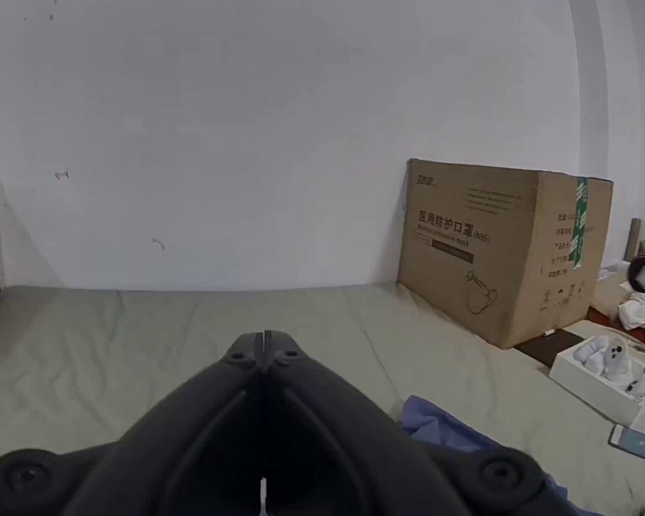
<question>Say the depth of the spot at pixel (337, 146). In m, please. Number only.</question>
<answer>1.188</answer>
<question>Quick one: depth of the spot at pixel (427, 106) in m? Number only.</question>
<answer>1.270</answer>
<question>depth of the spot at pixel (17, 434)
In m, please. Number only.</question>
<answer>0.381</answer>
